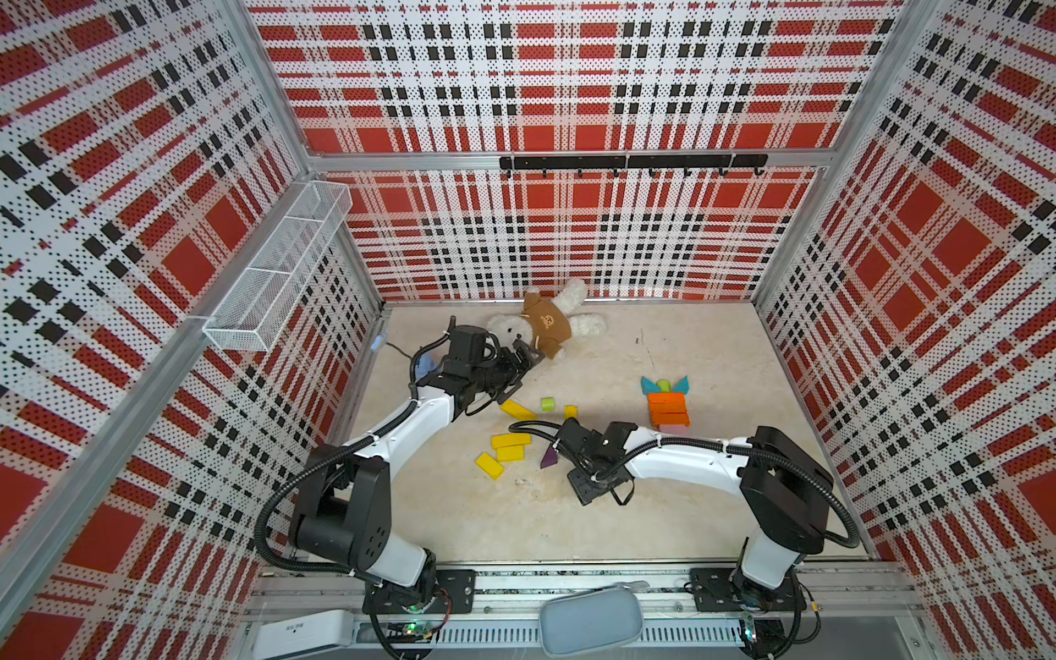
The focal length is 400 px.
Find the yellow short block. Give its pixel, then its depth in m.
(505, 454), 0.915 m
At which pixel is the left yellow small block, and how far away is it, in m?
(490, 466), 0.906 m
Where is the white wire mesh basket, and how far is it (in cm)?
(252, 318), 69.3 cm
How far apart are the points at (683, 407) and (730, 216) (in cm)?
51.3
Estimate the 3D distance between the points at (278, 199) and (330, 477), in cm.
65.3
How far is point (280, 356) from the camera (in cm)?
84.0
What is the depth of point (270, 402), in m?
0.818
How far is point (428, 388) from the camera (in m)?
0.629
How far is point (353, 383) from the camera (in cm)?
111.1
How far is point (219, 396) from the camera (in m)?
0.684
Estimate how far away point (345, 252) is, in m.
1.079
